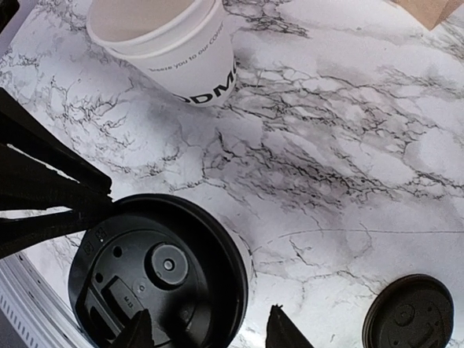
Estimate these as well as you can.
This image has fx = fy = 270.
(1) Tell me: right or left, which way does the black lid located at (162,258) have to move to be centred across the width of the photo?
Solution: Right
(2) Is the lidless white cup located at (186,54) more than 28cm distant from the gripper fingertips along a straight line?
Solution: No
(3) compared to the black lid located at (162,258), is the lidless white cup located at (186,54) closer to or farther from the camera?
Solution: Farther
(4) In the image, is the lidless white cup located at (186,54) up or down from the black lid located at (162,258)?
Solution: Up
